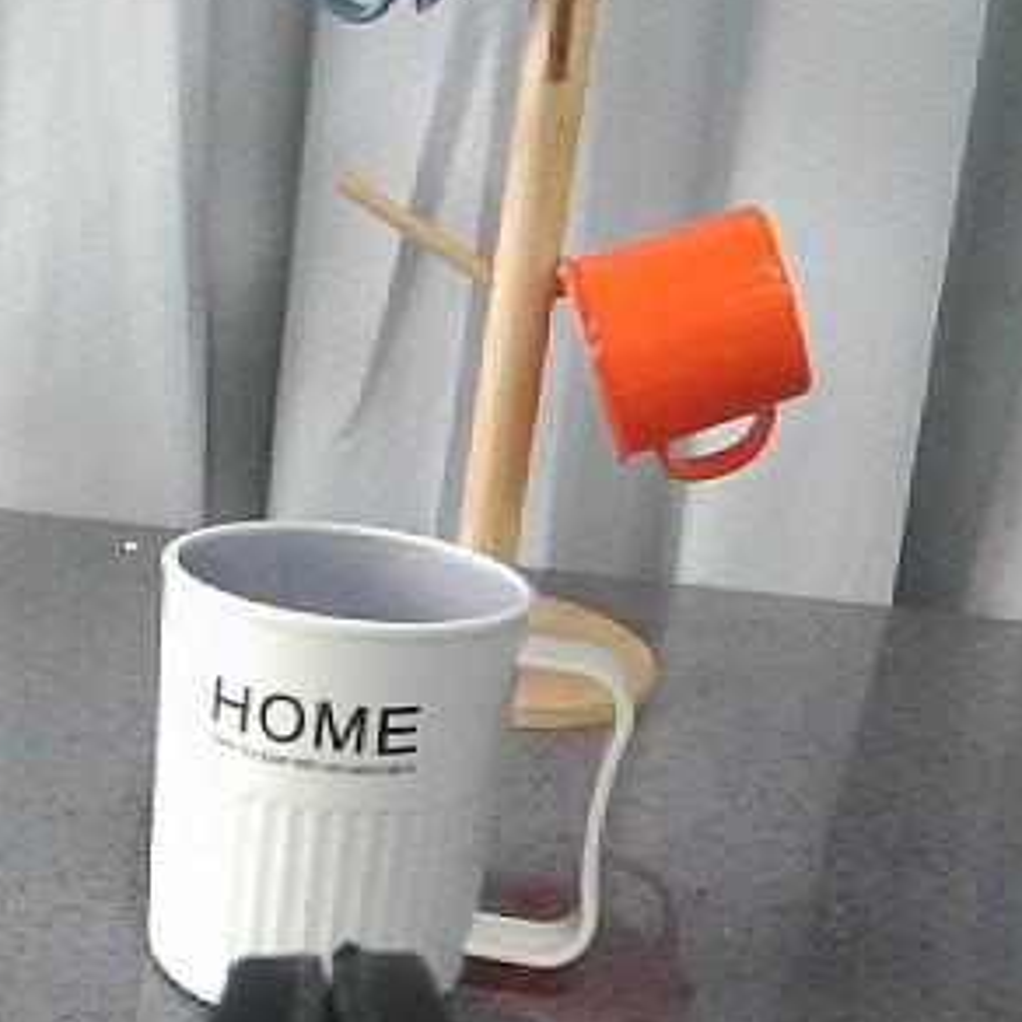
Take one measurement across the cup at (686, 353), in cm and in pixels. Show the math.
Actual span ≈ 6.8 cm
Edge pixels: (597, 381), (798, 319)
Span in the image = sqrt((798 - 597)^2 + (381 - 319)^2) = 210 px
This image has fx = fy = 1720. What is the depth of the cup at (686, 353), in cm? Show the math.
Depth = focal length * actual span / span in the image = 1720 * 6.8 / 210 = 55.7 cm
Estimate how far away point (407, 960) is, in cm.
11.3
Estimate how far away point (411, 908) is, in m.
0.373
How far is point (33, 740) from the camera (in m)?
0.526
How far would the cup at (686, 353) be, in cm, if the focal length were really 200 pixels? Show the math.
Depth = focal length * actual span / span in the image = 200 * 6.8 / 210 = 6.5 cm
